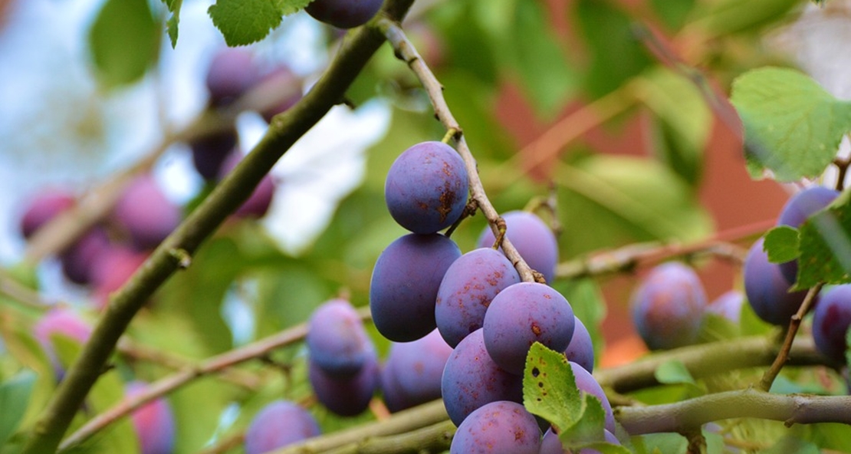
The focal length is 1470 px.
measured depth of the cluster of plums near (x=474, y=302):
50 cm.
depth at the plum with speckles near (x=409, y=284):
54 cm.
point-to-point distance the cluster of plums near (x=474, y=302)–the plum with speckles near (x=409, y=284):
4 cm.
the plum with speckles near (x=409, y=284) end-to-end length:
4 cm.
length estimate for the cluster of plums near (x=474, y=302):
11 cm.
